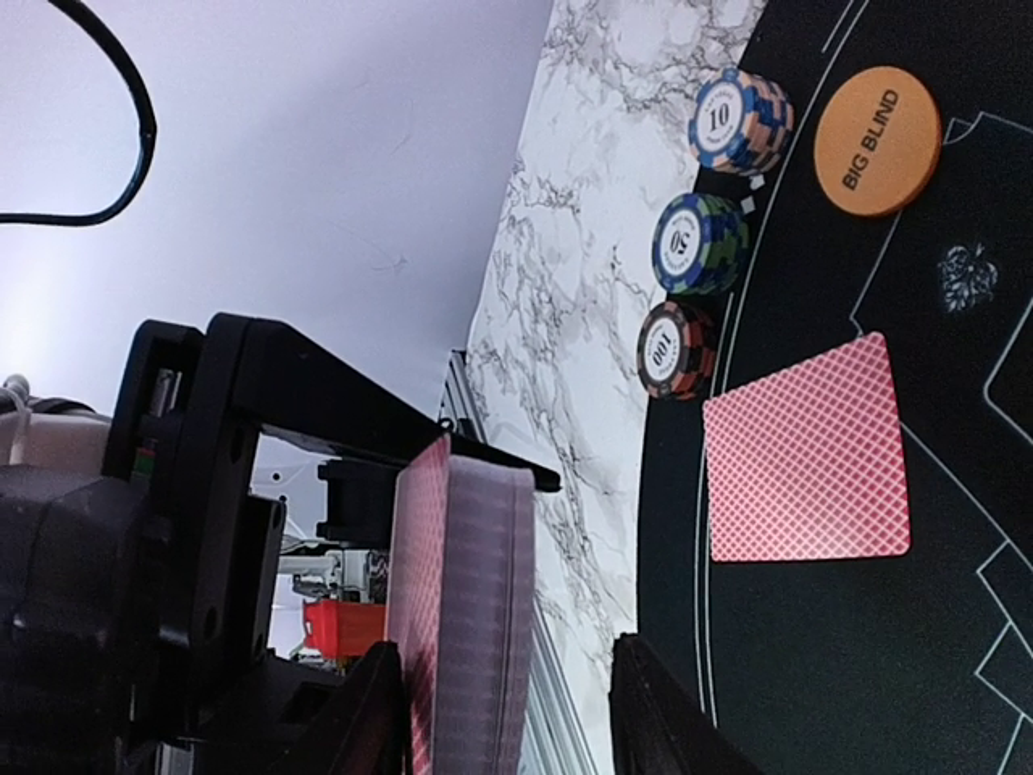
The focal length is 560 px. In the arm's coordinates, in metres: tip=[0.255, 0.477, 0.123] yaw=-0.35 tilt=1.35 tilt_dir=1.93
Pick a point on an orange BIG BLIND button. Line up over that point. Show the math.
Orange BIG BLIND button: pixel (880, 129)
Where the gripper would land: (866, 606)
Error right in the image ≈ 0.051 m
Error up in the image ≈ 0.129 m
Image right, in the arm's axes = (cos(yaw), sin(yaw)) = (cos(-0.35), sin(-0.35)) = (0.939, -0.343)
Image up, in the arm's axes = (-sin(yaw), cos(yaw)) = (0.343, 0.939)
Move = error right · image right + error up · image up = 0.051 · (0.939, -0.343) + 0.129 · (0.343, 0.939) = (0.092, 0.104) m
Goal = tip + move = (0.255, 0.477) + (0.092, 0.104) = (0.347, 0.581) m
Length of the move = √(0.092² + 0.104²) = 0.139 m
Already lined up (within 0.02 m)? 0.139 ≥ 0.02, so no
